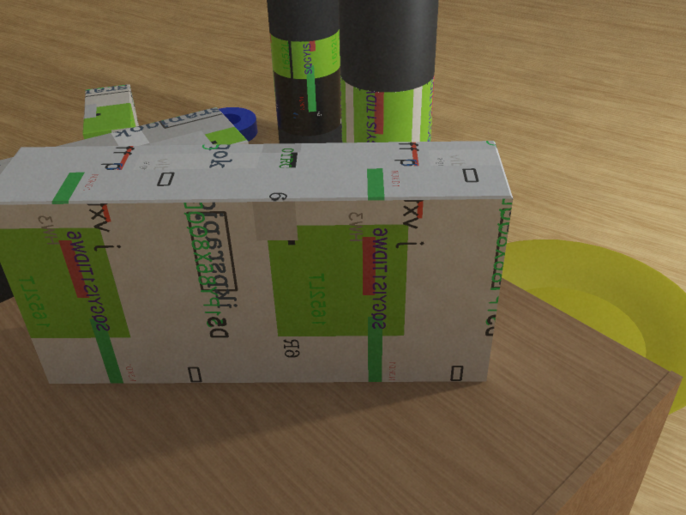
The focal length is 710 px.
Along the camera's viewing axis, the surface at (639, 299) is 24.5 in out.
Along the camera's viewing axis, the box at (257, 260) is 10.3 in out.
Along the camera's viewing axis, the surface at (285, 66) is 30.3 in out.
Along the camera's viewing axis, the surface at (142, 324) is 11.1 in out.
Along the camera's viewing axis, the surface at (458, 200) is 9.6 in out.
